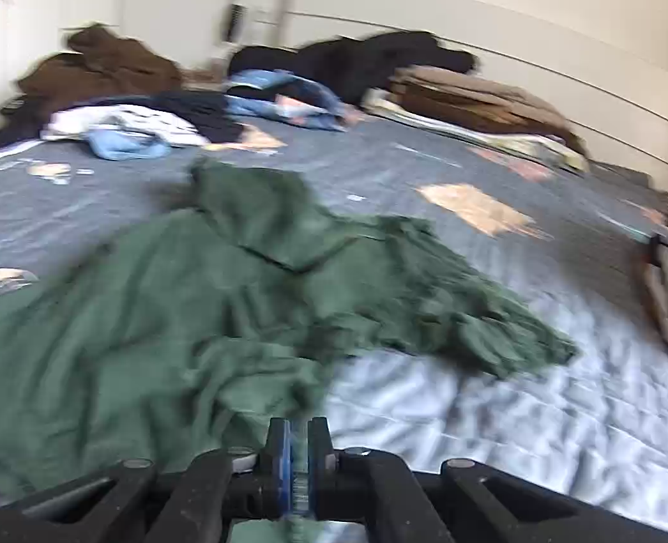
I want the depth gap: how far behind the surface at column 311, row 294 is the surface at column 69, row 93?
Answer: About 71.0 cm further away.
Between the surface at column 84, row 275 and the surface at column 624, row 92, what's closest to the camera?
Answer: That would be the surface at column 84, row 275.
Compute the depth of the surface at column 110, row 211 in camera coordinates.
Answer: About 59.9 cm.
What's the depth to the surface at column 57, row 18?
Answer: Around 188.3 cm.
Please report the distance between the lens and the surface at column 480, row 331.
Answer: Roughly 44.6 cm.
